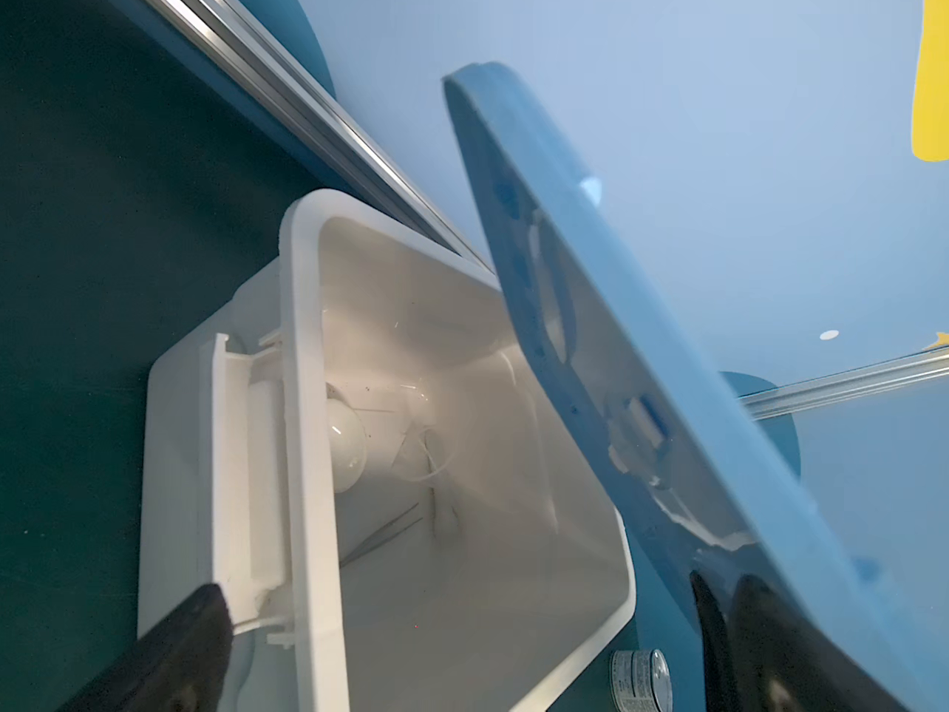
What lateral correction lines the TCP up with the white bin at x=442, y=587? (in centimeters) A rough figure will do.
left: 3 centimeters
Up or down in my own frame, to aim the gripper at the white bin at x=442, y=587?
down
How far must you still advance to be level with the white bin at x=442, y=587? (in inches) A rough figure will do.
roughly 9 inches
